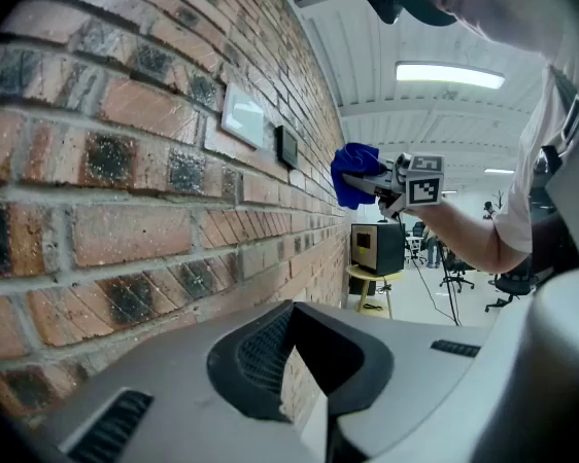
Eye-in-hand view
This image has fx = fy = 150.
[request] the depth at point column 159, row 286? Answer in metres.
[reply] 0.121 metres
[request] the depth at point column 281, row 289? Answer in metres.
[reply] 0.351 metres
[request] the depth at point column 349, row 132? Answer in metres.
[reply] 2.269 metres
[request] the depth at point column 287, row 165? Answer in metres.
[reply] 0.359 metres
